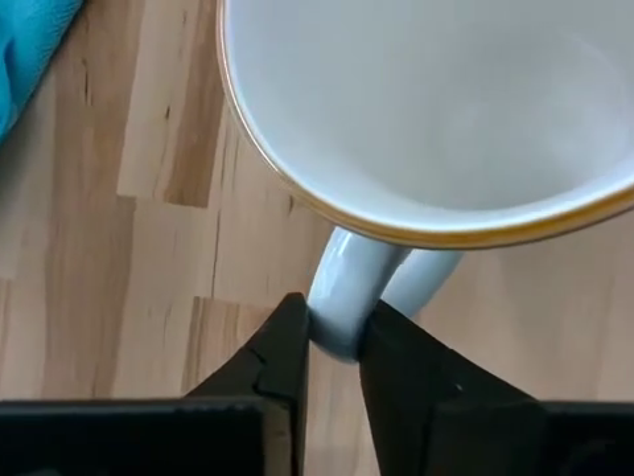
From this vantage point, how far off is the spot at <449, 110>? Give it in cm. 11 cm
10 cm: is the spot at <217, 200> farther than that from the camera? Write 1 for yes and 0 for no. 1
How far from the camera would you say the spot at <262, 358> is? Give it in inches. 3 in
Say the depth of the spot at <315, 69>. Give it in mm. 98 mm
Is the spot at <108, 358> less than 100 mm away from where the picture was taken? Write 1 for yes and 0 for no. 0
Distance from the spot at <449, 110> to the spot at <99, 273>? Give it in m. 0.16 m
